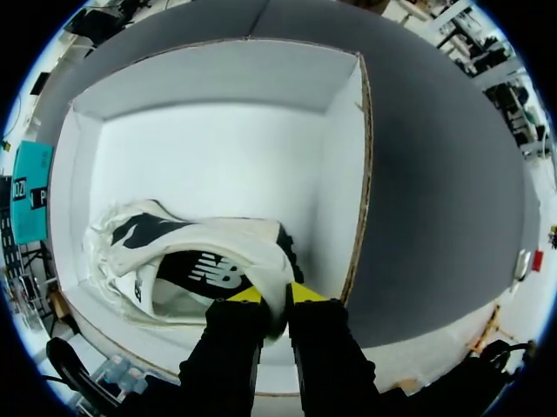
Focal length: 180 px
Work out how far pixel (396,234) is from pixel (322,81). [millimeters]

198

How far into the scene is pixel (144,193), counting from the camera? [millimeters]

187

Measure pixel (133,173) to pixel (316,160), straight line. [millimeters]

236

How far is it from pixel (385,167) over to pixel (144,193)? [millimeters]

305

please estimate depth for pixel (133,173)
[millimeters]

186

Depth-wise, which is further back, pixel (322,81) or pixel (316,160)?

pixel (316,160)

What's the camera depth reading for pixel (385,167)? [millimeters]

195

